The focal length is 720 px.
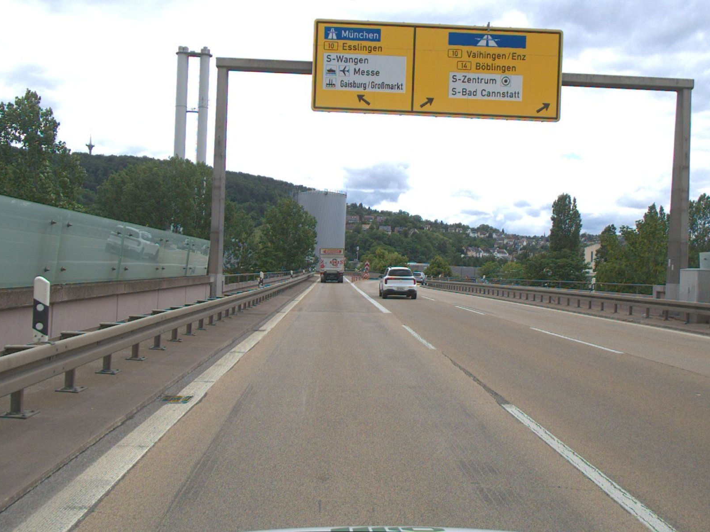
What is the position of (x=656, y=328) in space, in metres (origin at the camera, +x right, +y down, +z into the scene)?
(8.34, 1.64, 19.89)

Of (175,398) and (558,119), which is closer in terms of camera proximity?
(175,398)

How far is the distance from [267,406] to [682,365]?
742cm

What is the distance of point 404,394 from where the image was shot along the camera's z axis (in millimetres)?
8633

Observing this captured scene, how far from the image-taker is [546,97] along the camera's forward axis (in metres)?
23.1

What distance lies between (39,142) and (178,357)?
1781 centimetres

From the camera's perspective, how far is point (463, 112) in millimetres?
22989

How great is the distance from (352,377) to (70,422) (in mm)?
4286

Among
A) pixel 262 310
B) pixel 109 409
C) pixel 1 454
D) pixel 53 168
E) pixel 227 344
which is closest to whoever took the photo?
pixel 1 454

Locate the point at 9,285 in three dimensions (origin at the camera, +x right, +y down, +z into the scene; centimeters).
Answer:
(-400, 22, 828)

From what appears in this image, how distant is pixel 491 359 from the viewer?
484 inches

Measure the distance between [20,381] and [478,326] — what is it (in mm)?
15458

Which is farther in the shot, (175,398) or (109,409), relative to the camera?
(175,398)

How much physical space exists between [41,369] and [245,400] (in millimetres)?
2450

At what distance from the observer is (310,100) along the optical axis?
22847mm

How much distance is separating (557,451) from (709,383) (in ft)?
15.9

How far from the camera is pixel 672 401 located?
842cm

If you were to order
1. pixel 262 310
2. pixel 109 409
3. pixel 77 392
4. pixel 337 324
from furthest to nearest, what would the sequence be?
pixel 262 310, pixel 337 324, pixel 77 392, pixel 109 409

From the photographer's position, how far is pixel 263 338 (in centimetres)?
1535

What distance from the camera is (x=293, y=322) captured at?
68.3 ft

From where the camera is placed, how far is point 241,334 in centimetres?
1581

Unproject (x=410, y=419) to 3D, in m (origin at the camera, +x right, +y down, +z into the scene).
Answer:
(0.56, 1.48, 7.26)

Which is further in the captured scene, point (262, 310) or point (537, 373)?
point (262, 310)
